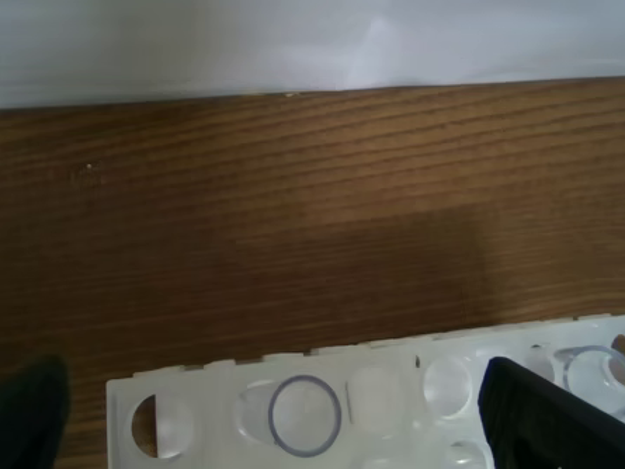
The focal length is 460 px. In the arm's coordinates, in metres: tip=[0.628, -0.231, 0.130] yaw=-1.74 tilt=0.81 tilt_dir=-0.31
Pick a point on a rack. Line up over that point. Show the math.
Rack: pixel (393, 385)
Spot straight below the gripper: (259, 382)
Offset right in the picture ≈ 0.041 m
Offset up in the picture ≈ 0.000 m
Picture right, in the arm's axes = (cos(yaw), sin(yaw)) = (cos(-1.74), sin(-1.74)) = (-0.168, -0.986)
Picture up, in the arm's axes = (-sin(yaw), cos(yaw)) = (0.986, -0.168)
Move = offset right × picture right + offset up × picture up = 0.041 × (-0.168, -0.986) + 0.000 × (0.986, -0.168) = (-0.007, -0.040) m
New position = tip + move = (0.628, -0.231) + (-0.007, -0.040) = (0.621, -0.271) m
Length of the move = √((-0.007)² + (-0.040)²) = 0.041 m
Already lined up (within 0.02 m)? 0.041 ≥ 0.02, so no
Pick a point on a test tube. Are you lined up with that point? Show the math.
Test tube: pixel (302, 412)
Spot straight below the gripper: (259, 382)
Offset right in the picture ≈ 0.013 m
Offset up in the picture ≈ -0.008 m
Picture right, in the arm's axes = (cos(yaw), sin(yaw)) = (cos(-1.74), sin(-1.74)) = (-0.168, -0.986)
Picture up, in the arm's axes = (-sin(yaw), cos(yaw)) = (0.986, -0.168)
Move = offset right × picture right + offset up × picture up = 0.013 × (-0.168, -0.986) + (-0.008) × (0.986, -0.168) = (-0.010, -0.011) m
New position = tip + move = (0.628, -0.231) + (-0.010, -0.011) = (0.618, -0.242) m
Length of the move = √((-0.010)² + (-0.011)²) = 0.015 m
Lined up (within 0.02 m)? 0.015 < 0.02, so yes
